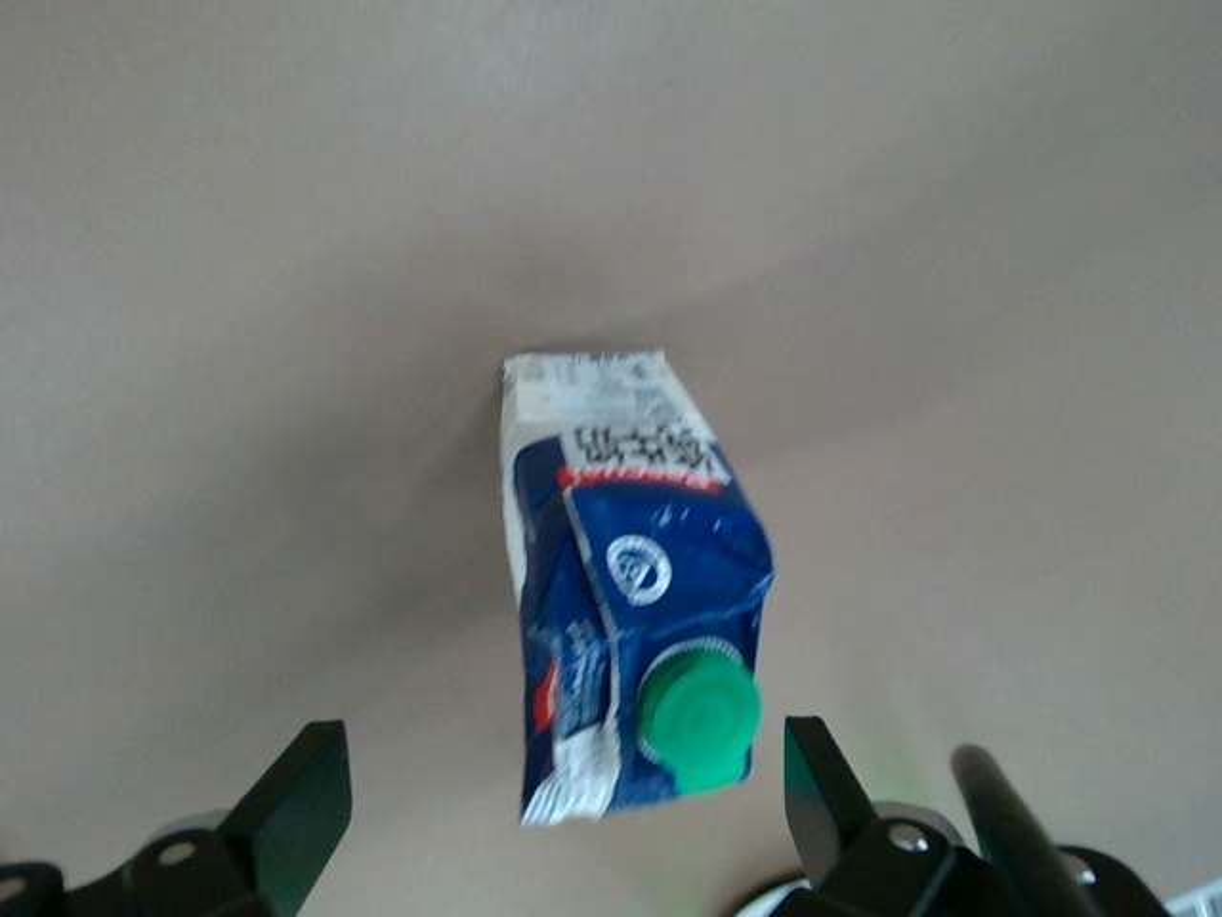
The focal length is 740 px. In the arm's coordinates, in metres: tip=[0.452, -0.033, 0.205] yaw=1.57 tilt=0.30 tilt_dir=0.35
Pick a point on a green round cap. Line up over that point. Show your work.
Green round cap: pixel (697, 702)
Where the gripper would land: (563, 692)
Error right in the image ≈ 0.033 m
Error up in the image ≈ -0.008 m
Image right, in the arm's axes = (cos(yaw), sin(yaw)) = (cos(1.57), sin(1.57)) = (0.001, 1.000)
Image up, in the arm's axes = (-sin(yaw), cos(yaw)) = (-1.000, 0.001)
Move = error right * image right + error up * image up = 0.033 * (0.001, 1.000) + (-0.008) * (-1.000, 0.001) = (0.008, 0.033) m
New position = tip + move = (0.452, -0.033) + (0.008, 0.033) = (0.460, 0.000) m
Length of the move = sqrt(0.008^2 + 0.033^2) = 0.034 m
Lined up to begin with (within 0.02 m)? 0.034 >= 0.02, so no
